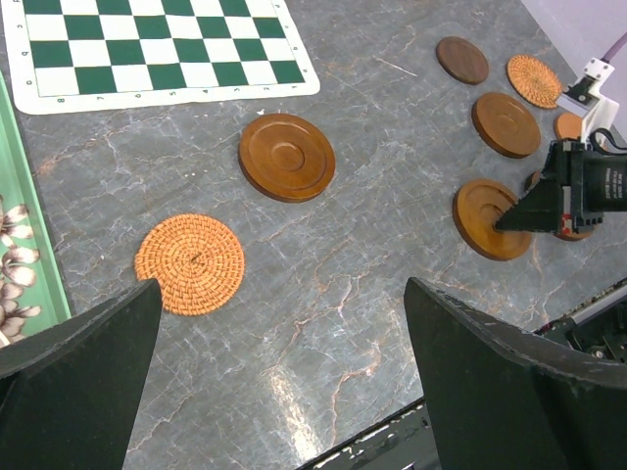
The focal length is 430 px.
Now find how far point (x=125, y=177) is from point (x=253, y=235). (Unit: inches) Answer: 5.3 inches
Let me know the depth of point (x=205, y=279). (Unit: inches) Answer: 15.1 inches
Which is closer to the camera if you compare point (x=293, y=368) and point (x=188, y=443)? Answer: point (x=188, y=443)
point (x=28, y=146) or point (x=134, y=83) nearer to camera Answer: point (x=28, y=146)
